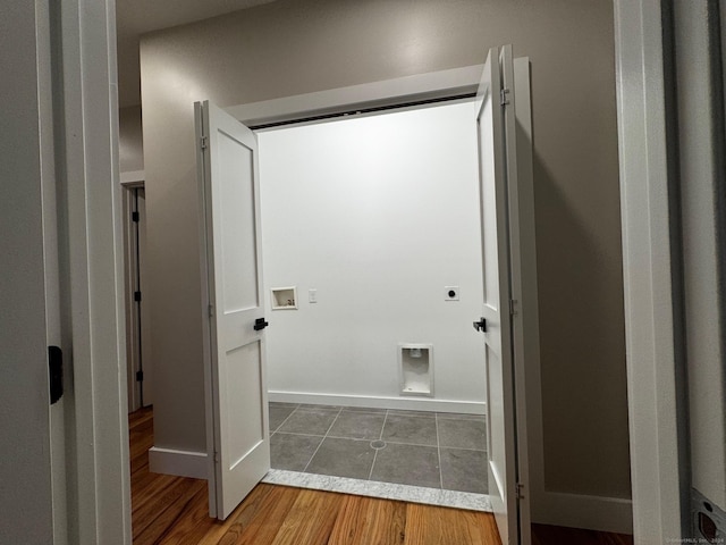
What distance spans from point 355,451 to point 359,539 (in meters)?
0.71

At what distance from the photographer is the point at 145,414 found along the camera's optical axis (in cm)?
278

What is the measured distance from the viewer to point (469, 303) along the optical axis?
8.71 feet

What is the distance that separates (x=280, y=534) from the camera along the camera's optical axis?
141 cm

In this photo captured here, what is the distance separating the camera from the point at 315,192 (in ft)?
9.82

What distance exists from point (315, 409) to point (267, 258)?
5.12ft

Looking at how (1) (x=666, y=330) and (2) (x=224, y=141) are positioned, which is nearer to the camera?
(1) (x=666, y=330)

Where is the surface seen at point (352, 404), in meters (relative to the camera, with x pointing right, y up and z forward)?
(-0.10, -1.26, 2.86)

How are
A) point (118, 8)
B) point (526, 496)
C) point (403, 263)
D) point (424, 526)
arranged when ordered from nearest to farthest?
1. point (526, 496)
2. point (424, 526)
3. point (118, 8)
4. point (403, 263)

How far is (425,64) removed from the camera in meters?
1.58

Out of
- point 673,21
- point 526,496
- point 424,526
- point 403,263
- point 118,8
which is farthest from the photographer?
point 403,263

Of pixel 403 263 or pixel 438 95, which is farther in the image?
pixel 403 263

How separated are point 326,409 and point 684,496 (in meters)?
2.78

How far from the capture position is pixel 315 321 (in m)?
2.99

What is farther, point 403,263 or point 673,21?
point 403,263

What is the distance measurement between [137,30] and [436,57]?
6.31ft

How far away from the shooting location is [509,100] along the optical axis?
1.13 meters

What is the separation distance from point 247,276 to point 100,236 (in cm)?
130

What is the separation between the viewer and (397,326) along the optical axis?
282 cm

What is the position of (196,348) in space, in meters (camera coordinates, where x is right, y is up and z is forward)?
(-1.04, -0.47, 1.88)

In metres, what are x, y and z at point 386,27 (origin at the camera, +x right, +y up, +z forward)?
(0.13, 1.32, 1.63)

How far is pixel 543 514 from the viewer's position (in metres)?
1.44

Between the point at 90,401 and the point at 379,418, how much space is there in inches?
95.4
